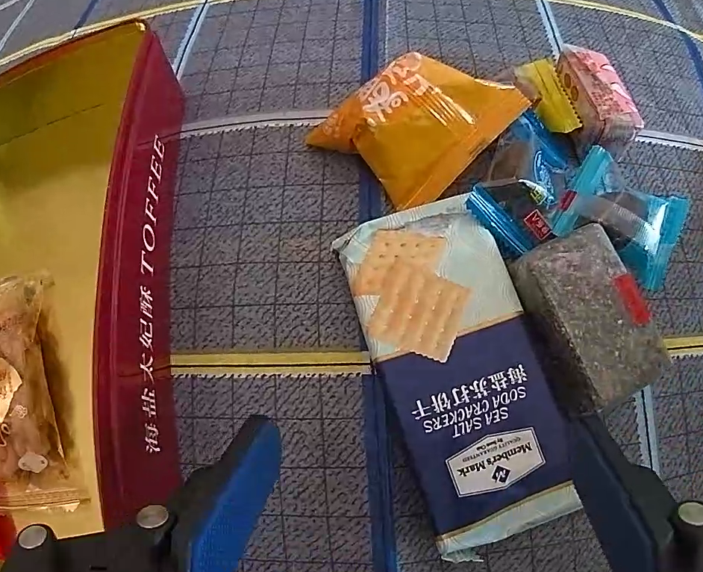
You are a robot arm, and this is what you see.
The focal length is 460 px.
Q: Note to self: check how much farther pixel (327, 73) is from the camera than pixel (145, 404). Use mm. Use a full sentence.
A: Along the viewing axis, pixel (327, 73) lies beyond pixel (145, 404) by 73 millimeters.
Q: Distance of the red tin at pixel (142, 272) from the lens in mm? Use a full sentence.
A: The z-distance from the camera to the red tin at pixel (142, 272) is 151 millimeters.
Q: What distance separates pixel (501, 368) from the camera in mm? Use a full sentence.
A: Pixel (501, 368) appears at a camera distance of 140 millimeters.
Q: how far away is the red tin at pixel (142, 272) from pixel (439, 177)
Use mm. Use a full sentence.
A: As the crow flies, pixel (439, 177) to the red tin at pixel (142, 272) is 114 millimeters.
